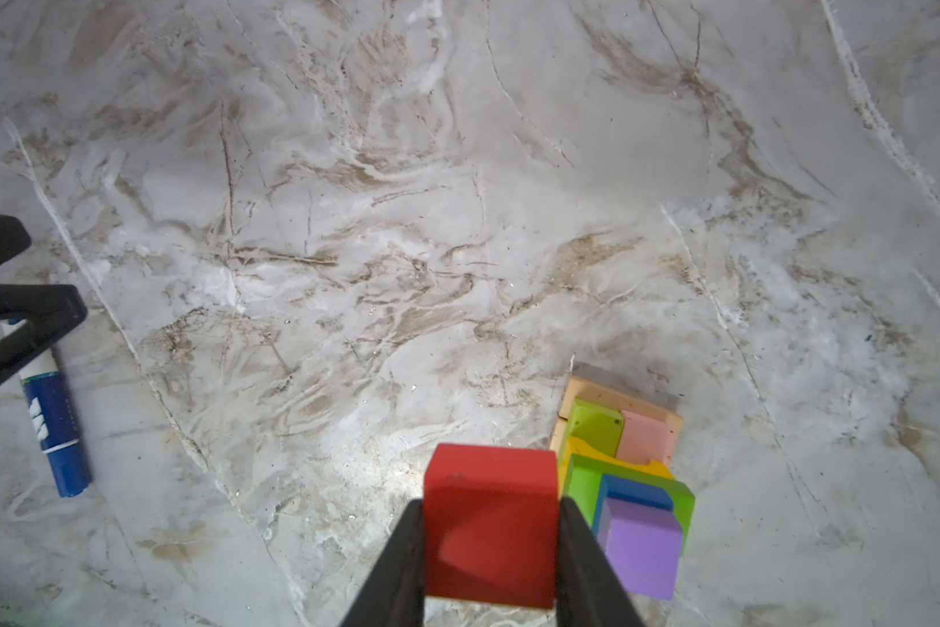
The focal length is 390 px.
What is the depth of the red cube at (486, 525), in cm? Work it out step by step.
Real span ≈ 2.9 cm
Edges: (425, 522), (557, 529)
Span in pixels = √((557 - 425)² + (529 - 522)²) = 132 px
Distance from the camera = focal length · real span / span in pixels = 390 · 2.9 / 132 = 8.6 cm
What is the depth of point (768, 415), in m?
0.253
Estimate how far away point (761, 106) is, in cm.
24.9
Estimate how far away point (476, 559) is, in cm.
8.6
